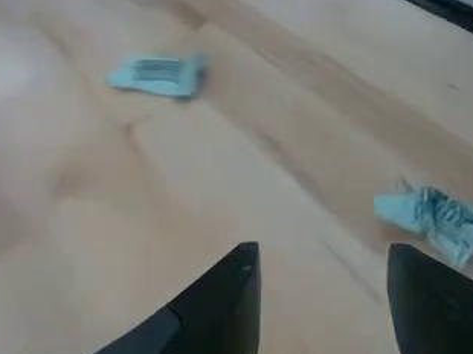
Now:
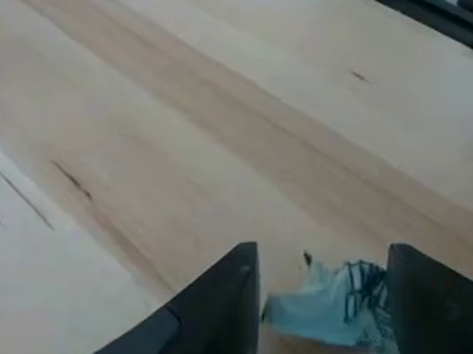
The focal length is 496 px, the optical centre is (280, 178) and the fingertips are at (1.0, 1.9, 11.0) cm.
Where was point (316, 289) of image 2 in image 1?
[401, 198]
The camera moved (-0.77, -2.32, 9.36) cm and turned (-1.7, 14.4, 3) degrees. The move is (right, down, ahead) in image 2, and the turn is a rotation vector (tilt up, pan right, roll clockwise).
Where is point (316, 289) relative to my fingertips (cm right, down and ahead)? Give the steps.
In image 1: (401, 198)
Lens distortion: small
Corrected for the turn = (401, 198) rotated by (1.7, -14.4, -3) degrees = (275, 180)
Parallax in y = 180 - 289 = -109 px
Pixels from centre = 180 - 178 = 2 px
Depth = (focal length * move down - pixels from centre * move ahead) / parallax = (496 * (-2.32) - 2 * 9.36) / (-109) = (-1150.72 - 18.72) / (-109) = -1169.44 / (-109) = 10.7 cm
Right of the camera = (x - centre x) * depth / focal length = (316 - 280) * 10.7 / 496 = 0.8 cm
Down from the camera = (y - centre y) * depth / focal length = (289 - 178) * 10.7 / 496 = 2.4 cm
Offset = (right, down, depth) - fingertips = (0.8, 2.4, 10.7) - (1.0, 1.9, 11.0) = (-0.2, 0.5, -0.3) cm
Between the fingers? yes
